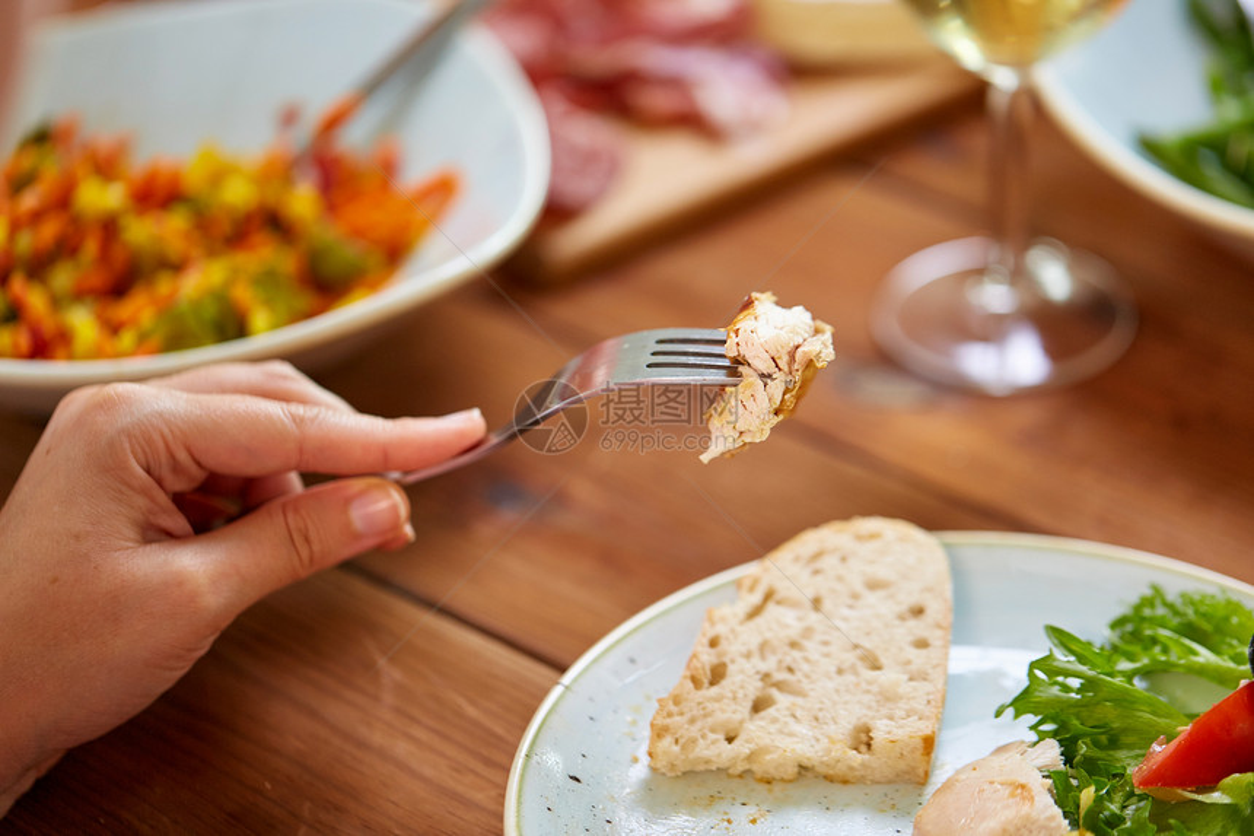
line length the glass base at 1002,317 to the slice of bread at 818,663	7.9in
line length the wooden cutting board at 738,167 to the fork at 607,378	11.7in
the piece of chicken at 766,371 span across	0.8in
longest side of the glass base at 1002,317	3.4in
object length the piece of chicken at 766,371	1.6in
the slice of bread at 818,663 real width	3.4in
